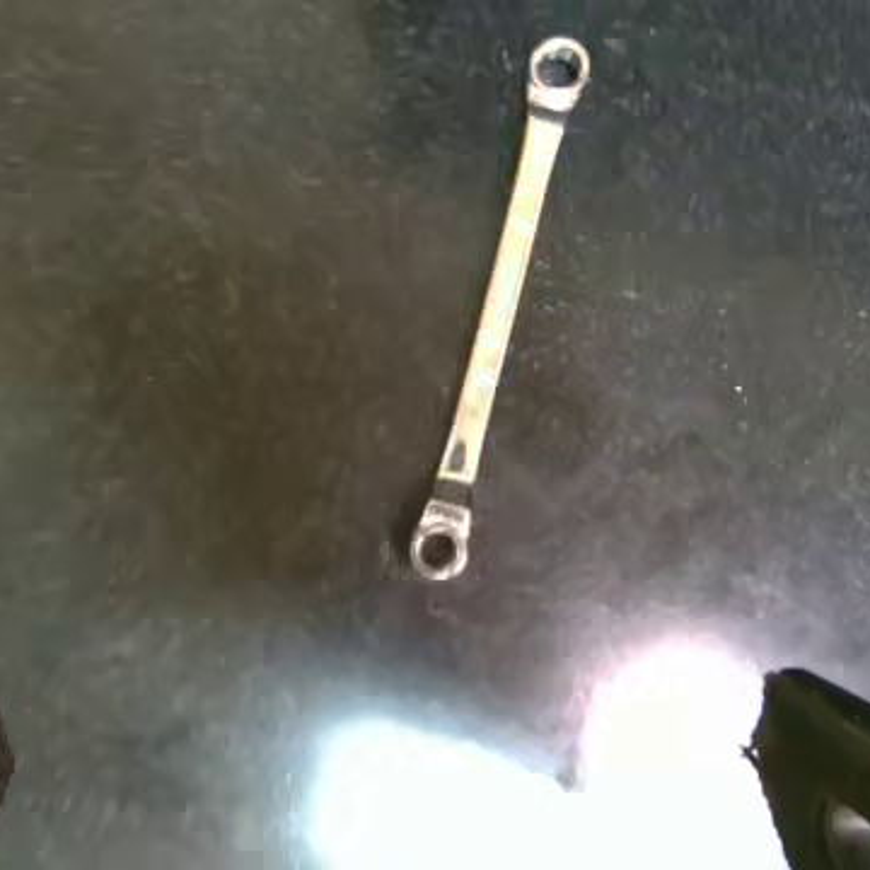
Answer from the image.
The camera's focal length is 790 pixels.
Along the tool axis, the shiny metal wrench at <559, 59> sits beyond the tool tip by 263 millimetres.
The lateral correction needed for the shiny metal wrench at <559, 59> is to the right.
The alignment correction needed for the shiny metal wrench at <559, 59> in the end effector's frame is 58 millimetres to the right and 70 millimetres up.
